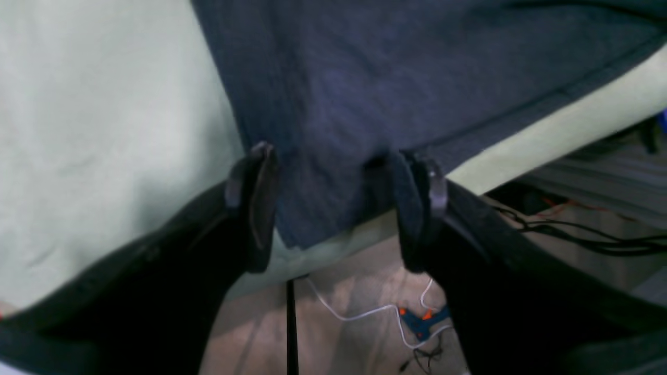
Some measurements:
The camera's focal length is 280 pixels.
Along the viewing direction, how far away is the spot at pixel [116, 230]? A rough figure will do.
Somewhere near 14 cm.

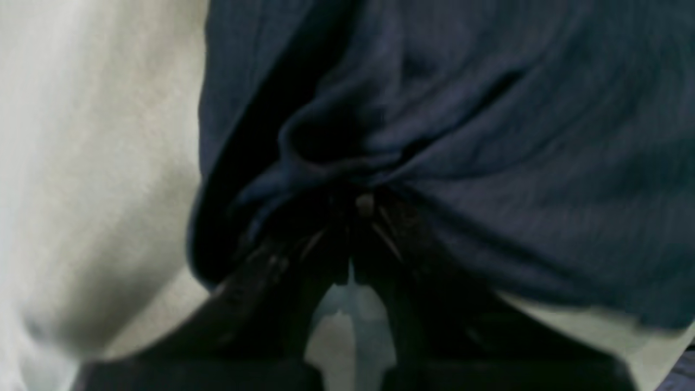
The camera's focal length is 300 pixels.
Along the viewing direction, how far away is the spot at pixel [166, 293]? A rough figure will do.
Somewhere near 11 cm.

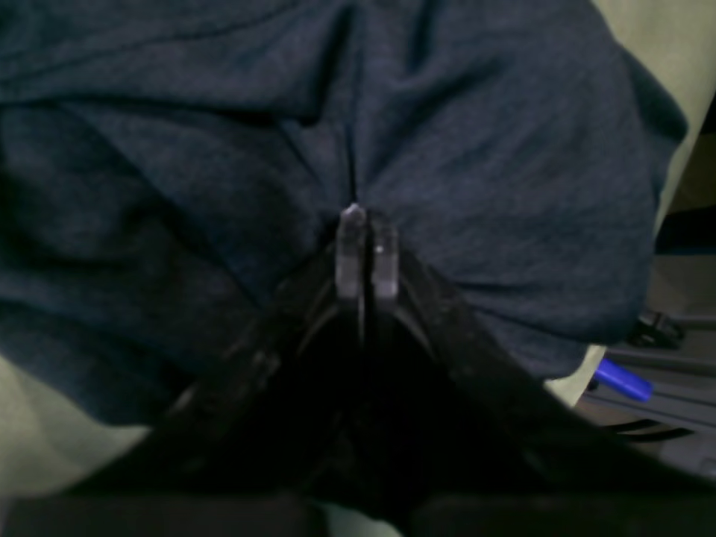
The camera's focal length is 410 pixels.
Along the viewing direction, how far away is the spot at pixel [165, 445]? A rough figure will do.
Somewhere near 5 cm.

